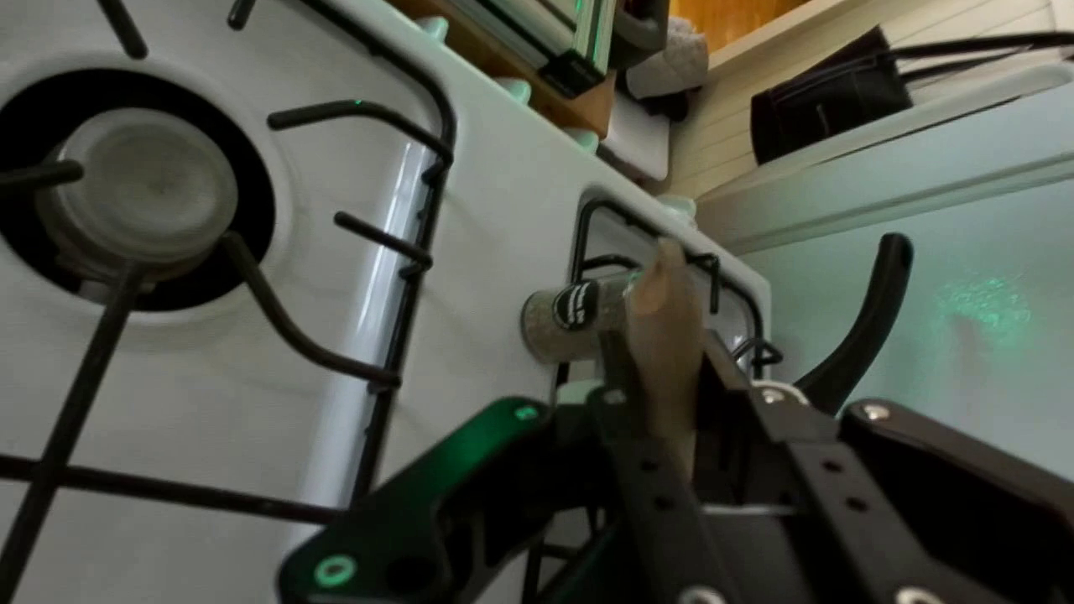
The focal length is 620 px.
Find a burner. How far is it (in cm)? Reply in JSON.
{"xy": [173, 187], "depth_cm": 24.3}
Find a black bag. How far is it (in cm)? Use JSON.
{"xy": [848, 91], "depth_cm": 138.8}
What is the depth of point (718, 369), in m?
0.14
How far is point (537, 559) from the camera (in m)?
0.32
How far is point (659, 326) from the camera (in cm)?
14.8
